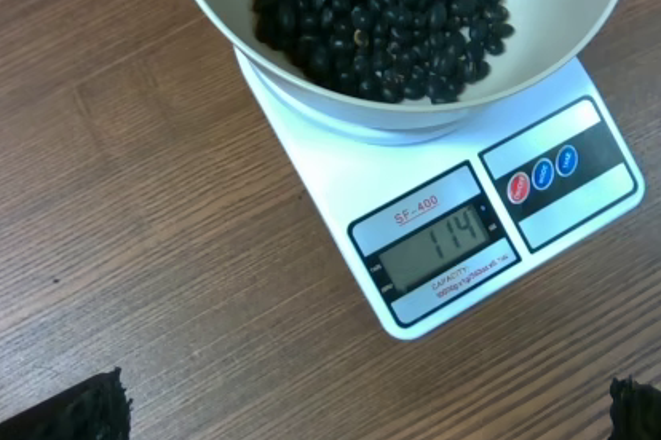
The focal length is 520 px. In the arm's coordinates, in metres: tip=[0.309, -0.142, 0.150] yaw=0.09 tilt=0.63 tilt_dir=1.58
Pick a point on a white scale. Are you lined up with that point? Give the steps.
White scale: pixel (452, 211)
Spot straight below the gripper: (361, 347)
Offset right in the image ≈ 0.042 m
Offset up in the image ≈ 0.064 m
Image right, in the arm's axes = (cos(yaw), sin(yaw)) = (cos(0.09), sin(0.09)) = (0.996, 0.090)
Image up, in the arm's axes = (-sin(yaw), cos(yaw)) = (-0.090, 0.996)
Move = offset right × image right + offset up × image up = 0.042 × (0.996, 0.090) + 0.064 × (-0.090, 0.996) = (0.036, 0.068) m
New position = tip + move = (0.309, -0.142) + (0.036, 0.068) = (0.345, -0.074) m
Length of the move = √(0.036² + 0.068²) = 0.077 m
Lined up (within 0.02 m)? 0.077 ≥ 0.02, so no
